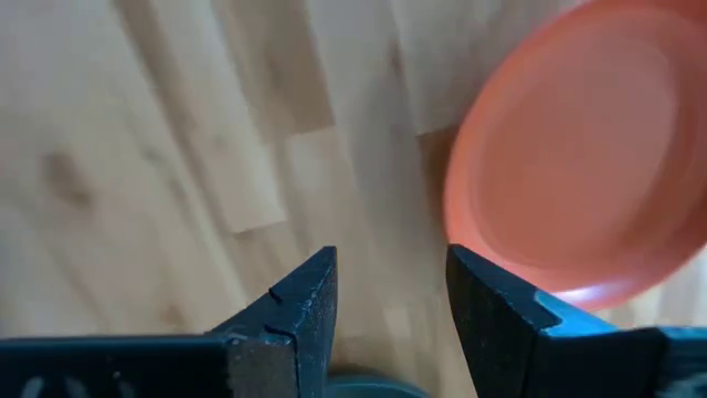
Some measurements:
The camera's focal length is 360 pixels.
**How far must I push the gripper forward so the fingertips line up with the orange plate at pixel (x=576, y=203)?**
I'd say 0.13 m.

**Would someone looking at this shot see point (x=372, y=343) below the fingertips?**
Yes.

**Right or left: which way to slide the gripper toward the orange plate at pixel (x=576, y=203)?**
Right!

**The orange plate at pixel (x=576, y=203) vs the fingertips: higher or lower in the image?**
The orange plate at pixel (x=576, y=203) is higher in the image.

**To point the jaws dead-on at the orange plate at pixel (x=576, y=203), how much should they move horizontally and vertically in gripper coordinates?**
It's 0.13 m right and 0.03 m down.

